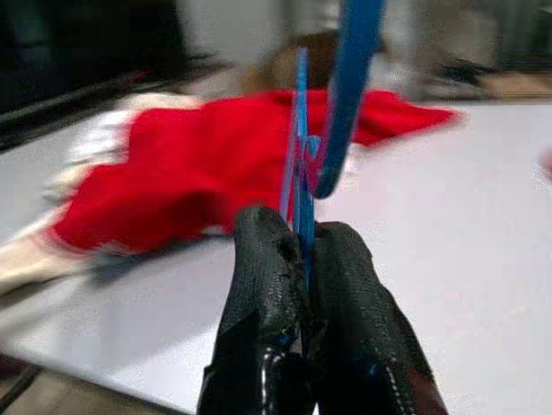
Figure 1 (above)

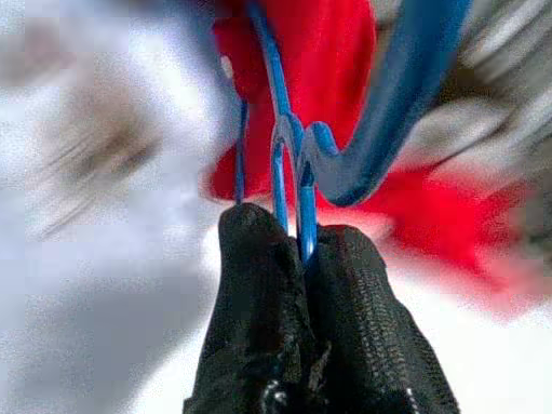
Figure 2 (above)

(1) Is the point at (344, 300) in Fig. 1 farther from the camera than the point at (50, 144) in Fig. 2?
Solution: Nope
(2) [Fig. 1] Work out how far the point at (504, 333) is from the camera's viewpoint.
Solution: Around 24.6cm
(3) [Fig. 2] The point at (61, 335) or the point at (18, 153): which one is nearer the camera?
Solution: The point at (61, 335)
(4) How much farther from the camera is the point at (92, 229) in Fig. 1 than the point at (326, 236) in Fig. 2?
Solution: 22.9cm
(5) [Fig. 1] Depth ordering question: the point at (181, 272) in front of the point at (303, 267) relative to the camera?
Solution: Nope
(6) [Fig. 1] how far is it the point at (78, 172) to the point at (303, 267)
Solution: Around 44.6cm
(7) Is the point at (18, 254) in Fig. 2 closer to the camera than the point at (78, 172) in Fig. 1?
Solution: Yep
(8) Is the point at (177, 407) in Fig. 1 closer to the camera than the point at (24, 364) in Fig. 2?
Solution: Nope
